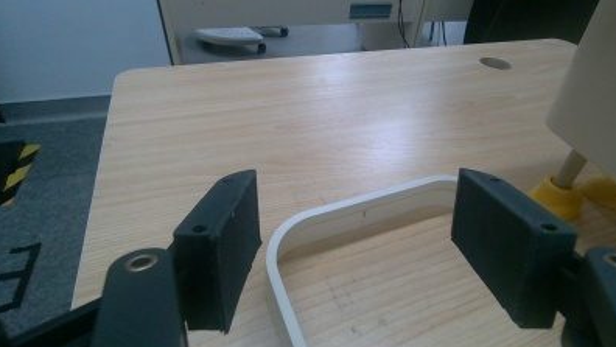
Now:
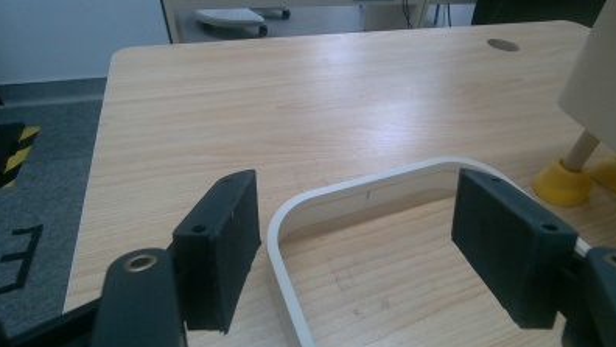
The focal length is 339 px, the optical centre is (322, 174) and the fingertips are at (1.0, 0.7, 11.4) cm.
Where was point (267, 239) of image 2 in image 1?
[266, 257]
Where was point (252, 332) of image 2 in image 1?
out of view
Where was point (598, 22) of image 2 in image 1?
[584, 38]
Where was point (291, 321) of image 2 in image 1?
[290, 339]
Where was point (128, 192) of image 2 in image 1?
[130, 212]
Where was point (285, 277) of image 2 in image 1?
[283, 295]
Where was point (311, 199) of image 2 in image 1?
[311, 218]
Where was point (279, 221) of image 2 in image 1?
[278, 239]
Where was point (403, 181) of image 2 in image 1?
[399, 199]
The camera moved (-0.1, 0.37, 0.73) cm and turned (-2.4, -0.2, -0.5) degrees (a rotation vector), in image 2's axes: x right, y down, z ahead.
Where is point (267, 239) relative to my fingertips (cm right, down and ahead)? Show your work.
Match in image 1: (266, 257)
Lens distortion: small
Without the rotation = (266, 257) rotated by (2.4, 0.2, 0.5) degrees = (267, 242)
Shift in y = 242 - 239 = 3 px, too small to triangulate
Depth ~ 18.4 cm
Right of the camera = (x - centre x) * depth / focal length = (267 - 322) * 18.4 / 339 = -3.0 cm
Down from the camera = (y - centre y) * depth / focal length = (239 - 174) * 18.4 / 339 = 3.5 cm
Offset = (right, down, depth) - fingertips = (-3.0, 3.5, 18.4) - (1.0, 0.7, 11.4) = (-4.0, 2.8, 7.0) cm
Would the fingertips close on that exact spot? no
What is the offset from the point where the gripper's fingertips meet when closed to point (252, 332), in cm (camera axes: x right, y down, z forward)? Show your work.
Match in image 1: out of view, so can't triangulate
Depth ~ 18.0 cm
Right of the camera = (x - centre x) * depth / focal length = (252 - 322) * 18.0 / 339 = -3.7 cm
Down from the camera = (y - centre y) * depth / focal length = (332 - 174) * 18.0 / 339 = 8.4 cm
Offset = (right, down, depth) - fingertips = (-3.7, 8.4, 18.0) - (1.0, 0.7, 11.4) = (-4.7, 7.7, 6.6) cm
Would the fingertips close on that exact spot? no
